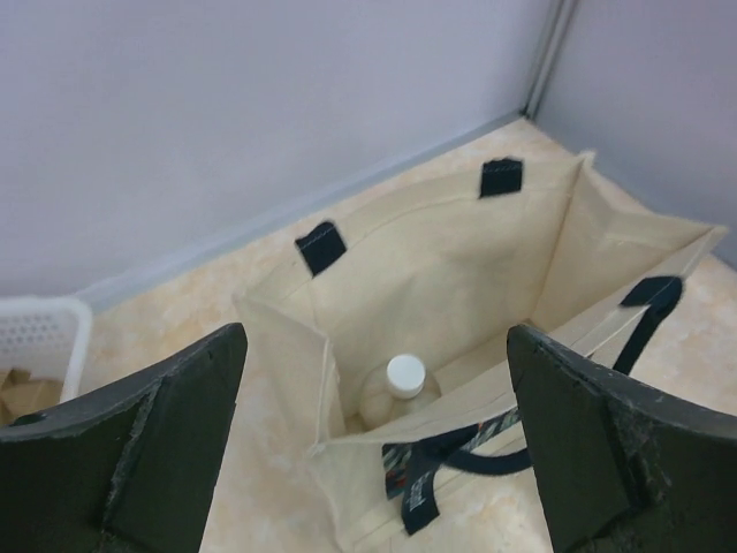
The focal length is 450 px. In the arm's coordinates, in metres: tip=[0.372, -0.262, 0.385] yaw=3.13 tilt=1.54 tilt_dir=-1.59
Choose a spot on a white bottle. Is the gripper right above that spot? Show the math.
White bottle: at (397, 388)
Where the gripper would land: (377, 447)
Error right in the image ≈ 0.015 m
Error up in the image ≈ 0.071 m
Image right, in the arm's axes = (cos(yaw), sin(yaw)) = (cos(3.13), sin(3.13)) = (-1.000, 0.012)
Image up, in the arm's axes = (-sin(yaw), cos(yaw)) = (-0.012, -1.000)
Move = error right × image right + error up × image up = 0.015 × (-1.000, 0.012) + 0.071 × (-0.012, -1.000) = (-0.016, -0.071) m
New position = tip + move = (0.372, -0.262) + (-0.016, -0.071) = (0.356, -0.333) m
Length of the move = √((-0.016)² + (-0.071)²) = 0.073 m
Lined up (within 0.02 m)? 0.073 ≥ 0.02, so no
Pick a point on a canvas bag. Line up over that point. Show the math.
Canvas bag: at (456, 258)
Where the gripper would land: (377, 447)
Error right in the image ≈ 0.081 m
Error up in the image ≈ 0.230 m
Image right, in the arm's axes = (cos(yaw), sin(yaw)) = (cos(3.13), sin(3.13)) = (-1.000, 0.012)
Image up, in the arm's axes = (-sin(yaw), cos(yaw)) = (-0.012, -1.000)
Move = error right × image right + error up × image up = 0.081 × (-1.000, 0.012) + 0.230 × (-0.012, -1.000) = (-0.084, -0.229) m
New position = tip + move = (0.372, -0.262) + (-0.084, -0.229) = (0.288, -0.491) m
Length of the move = √((-0.084)² + (-0.229)²) = 0.244 m
Lined up to begin with (within 0.02 m)? 0.244 ≥ 0.02, so no
